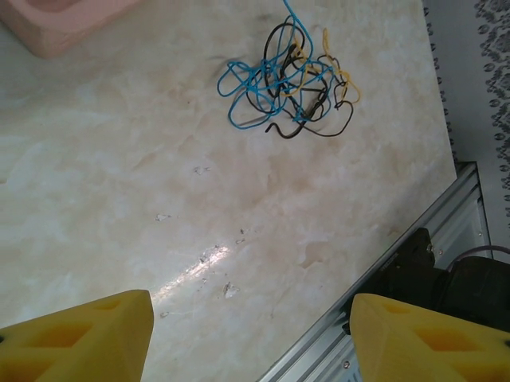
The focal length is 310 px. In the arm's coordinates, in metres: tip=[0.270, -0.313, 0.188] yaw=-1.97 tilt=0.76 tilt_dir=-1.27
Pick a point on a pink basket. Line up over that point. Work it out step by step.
Pink basket: pixel (56, 24)
Spot straight below the gripper: (116, 239)
Error right in the image ≈ -0.045 m
Error up in the image ≈ 0.110 m
Image right, in the arm's axes = (cos(yaw), sin(yaw)) = (cos(-1.97), sin(-1.97)) = (-0.389, -0.921)
Image up, in the arm's axes = (-sin(yaw), cos(yaw)) = (0.921, -0.389)
Move = error right × image right + error up × image up = -0.045 × (-0.389, -0.921) + 0.110 × (0.921, -0.389) = (0.119, -0.001) m
Goal = tip + move = (0.270, -0.313) + (0.119, -0.001) = (0.389, -0.314) m
Distance to move = √(0.119² + (-0.001)²) = 0.119 m
Lined up before moving (within 0.02 m)? 0.119 ≥ 0.02, so no
